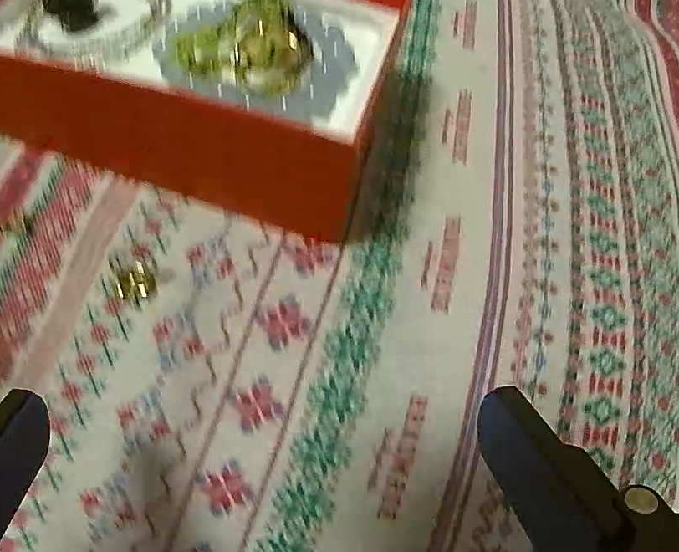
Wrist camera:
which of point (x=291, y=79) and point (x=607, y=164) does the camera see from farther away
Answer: My answer is point (x=607, y=164).
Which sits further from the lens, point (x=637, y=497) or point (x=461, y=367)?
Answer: It would be point (x=461, y=367).
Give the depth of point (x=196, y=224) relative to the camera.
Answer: About 181 millimetres from the camera.
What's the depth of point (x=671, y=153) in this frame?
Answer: Depth: 222 millimetres.
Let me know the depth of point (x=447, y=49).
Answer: Roughly 235 millimetres.
